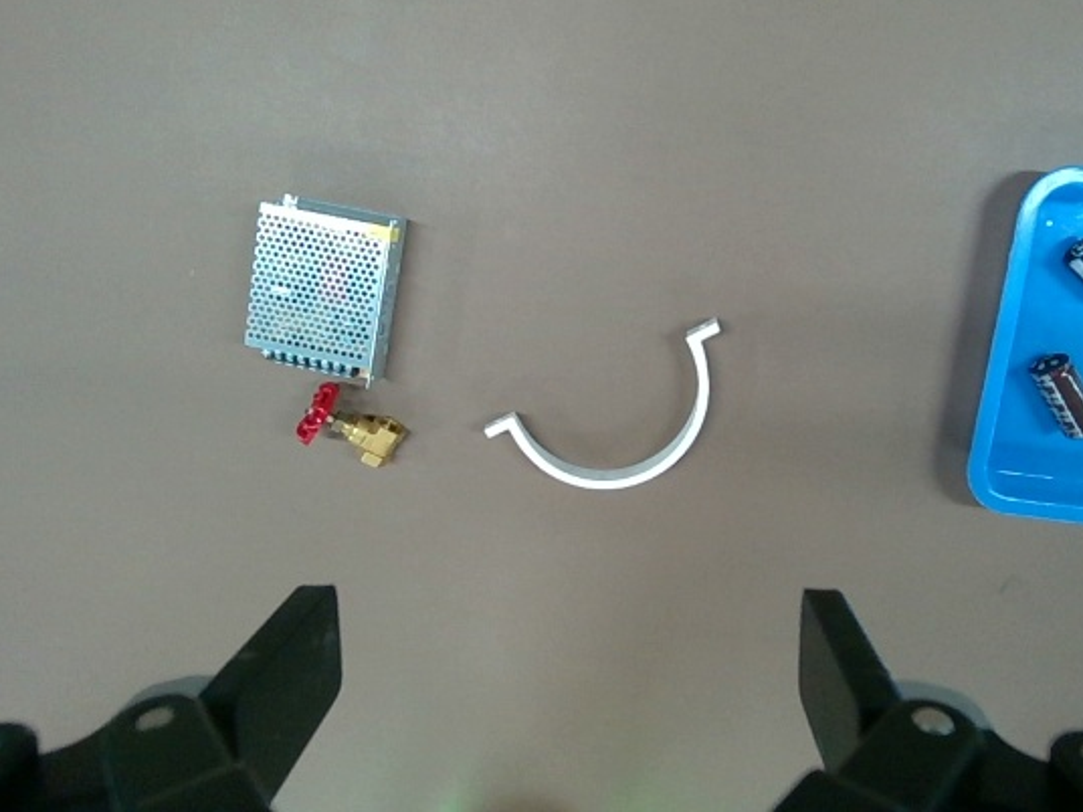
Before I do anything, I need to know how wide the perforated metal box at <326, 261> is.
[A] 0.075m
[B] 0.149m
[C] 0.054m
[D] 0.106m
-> D
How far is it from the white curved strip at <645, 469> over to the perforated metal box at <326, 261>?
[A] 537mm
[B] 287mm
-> B
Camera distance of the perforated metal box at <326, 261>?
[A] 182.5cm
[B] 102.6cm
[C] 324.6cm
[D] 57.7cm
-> D
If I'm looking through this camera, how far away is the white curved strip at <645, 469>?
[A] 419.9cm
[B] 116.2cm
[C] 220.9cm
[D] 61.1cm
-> D
